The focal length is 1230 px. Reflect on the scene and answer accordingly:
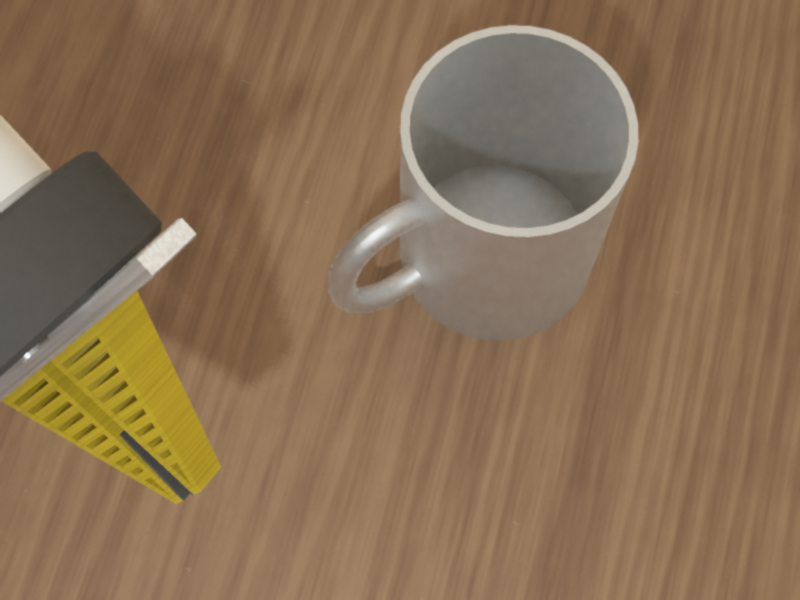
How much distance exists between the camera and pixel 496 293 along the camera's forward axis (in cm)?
44.2

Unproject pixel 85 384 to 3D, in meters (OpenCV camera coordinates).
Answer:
(-0.084, 0.022, 0.328)

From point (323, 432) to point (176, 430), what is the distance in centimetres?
15.1

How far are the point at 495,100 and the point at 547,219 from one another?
64mm

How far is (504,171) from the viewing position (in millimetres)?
512

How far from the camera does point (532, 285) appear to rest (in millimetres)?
436

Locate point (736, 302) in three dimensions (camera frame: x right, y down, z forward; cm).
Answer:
(13.5, 0.1, 49.6)

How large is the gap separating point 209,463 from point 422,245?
133 millimetres

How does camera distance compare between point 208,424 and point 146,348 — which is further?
point 208,424

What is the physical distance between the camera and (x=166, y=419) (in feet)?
1.07

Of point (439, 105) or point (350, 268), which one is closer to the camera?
point (350, 268)

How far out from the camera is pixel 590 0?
546 millimetres

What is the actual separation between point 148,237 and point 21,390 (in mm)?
63

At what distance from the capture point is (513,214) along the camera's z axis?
0.51 m

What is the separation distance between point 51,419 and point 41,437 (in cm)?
13.3

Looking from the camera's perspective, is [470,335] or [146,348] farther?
[470,335]

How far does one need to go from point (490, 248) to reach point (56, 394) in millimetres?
145

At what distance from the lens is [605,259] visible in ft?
1.65

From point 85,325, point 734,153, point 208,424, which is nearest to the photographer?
point 85,325

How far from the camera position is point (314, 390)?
1.585 feet

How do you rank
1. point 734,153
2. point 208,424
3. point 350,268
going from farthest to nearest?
point 734,153 → point 208,424 → point 350,268

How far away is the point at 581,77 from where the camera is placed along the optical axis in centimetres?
42.9

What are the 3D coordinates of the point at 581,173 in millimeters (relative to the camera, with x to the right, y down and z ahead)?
(71, -49, 479)
